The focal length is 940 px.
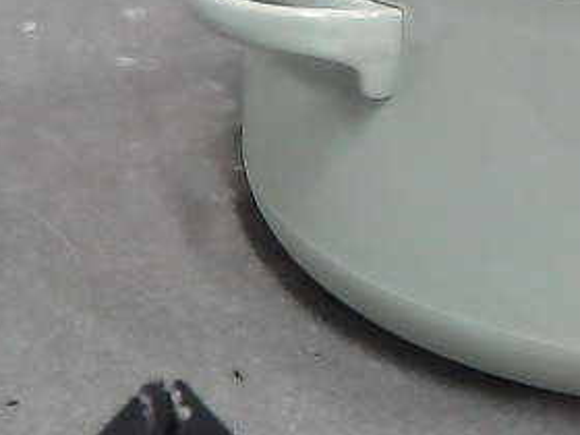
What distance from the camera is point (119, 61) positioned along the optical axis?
1.674 feet

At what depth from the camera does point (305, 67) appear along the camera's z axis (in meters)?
0.273

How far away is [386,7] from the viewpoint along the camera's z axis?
0.245 m

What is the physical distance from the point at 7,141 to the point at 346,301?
0.672 ft

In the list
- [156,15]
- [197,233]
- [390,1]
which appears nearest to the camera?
[390,1]

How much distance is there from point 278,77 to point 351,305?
7.7 cm

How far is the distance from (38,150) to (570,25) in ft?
0.886

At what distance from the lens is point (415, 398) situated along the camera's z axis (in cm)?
29.6

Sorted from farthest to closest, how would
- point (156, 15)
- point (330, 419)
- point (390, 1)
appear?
point (156, 15) > point (330, 419) > point (390, 1)

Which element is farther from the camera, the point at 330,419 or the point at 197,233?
the point at 197,233

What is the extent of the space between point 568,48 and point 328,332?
133 mm

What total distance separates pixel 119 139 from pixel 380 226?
0.194 metres

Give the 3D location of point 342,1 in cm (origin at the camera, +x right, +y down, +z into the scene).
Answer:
(1.4, -5.7, 25.2)

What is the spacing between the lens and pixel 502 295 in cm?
26.3

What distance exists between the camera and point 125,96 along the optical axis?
18.60 inches

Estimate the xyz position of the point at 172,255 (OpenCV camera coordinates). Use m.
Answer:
(-0.045, 0.015, 0.357)

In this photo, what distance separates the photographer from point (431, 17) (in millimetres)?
238

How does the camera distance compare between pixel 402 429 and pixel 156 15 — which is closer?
pixel 402 429

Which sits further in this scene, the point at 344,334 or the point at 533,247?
the point at 344,334

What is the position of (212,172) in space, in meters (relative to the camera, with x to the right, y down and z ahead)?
(-0.034, -0.019, 0.409)

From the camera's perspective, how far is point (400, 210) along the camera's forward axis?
267 mm

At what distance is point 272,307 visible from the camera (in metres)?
0.332

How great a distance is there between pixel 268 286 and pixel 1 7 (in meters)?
0.336
